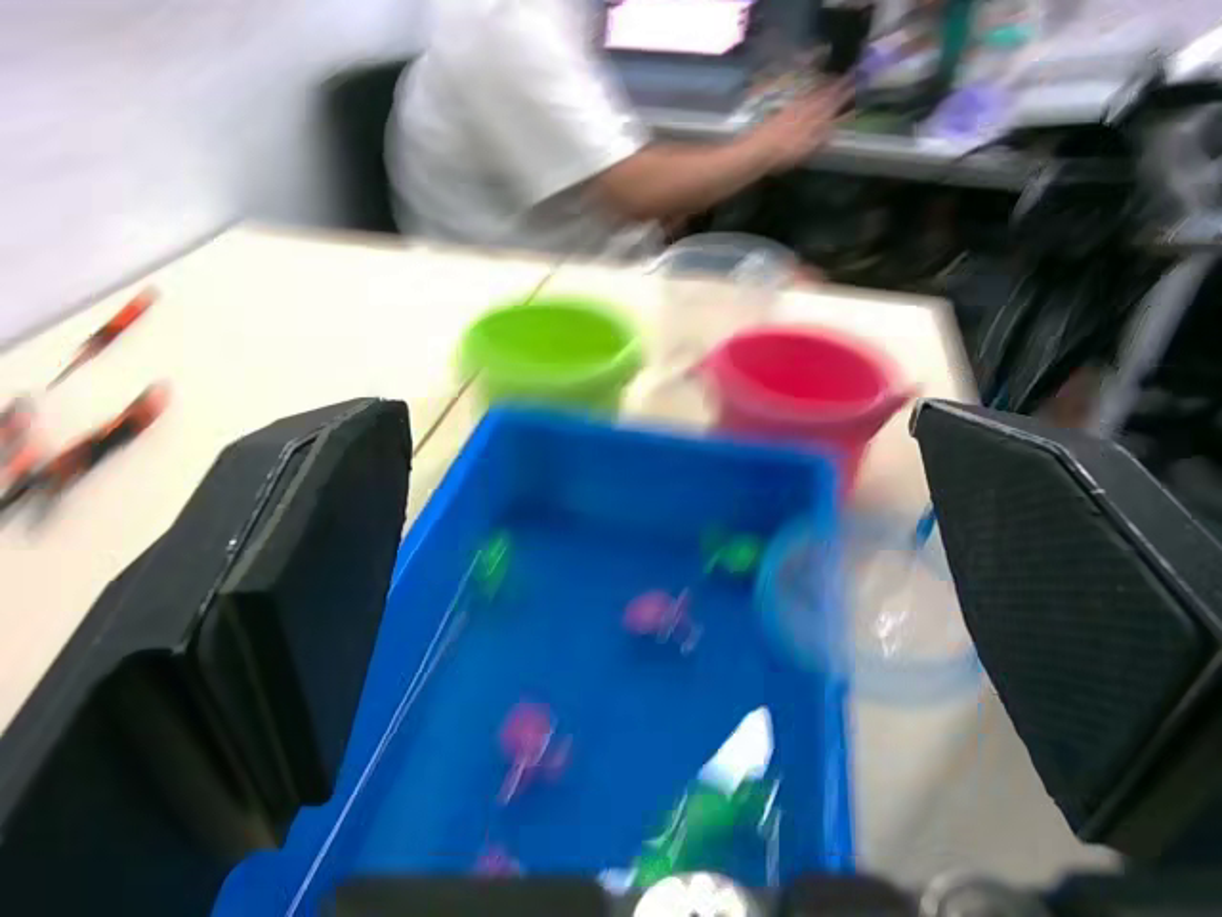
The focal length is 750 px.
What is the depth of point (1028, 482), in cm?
7.5
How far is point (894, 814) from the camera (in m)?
0.306
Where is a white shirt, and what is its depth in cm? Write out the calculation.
Position in the image: (510, 113)
Edges: (390, 127), (642, 127)
Size in the image = 642 - 390 = 252 px
True size ≈ 32.9 cm
Depth = focal length · true size / size in the image = 750 · 32.9 / 252 = 97.9 cm
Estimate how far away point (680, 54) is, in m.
1.179
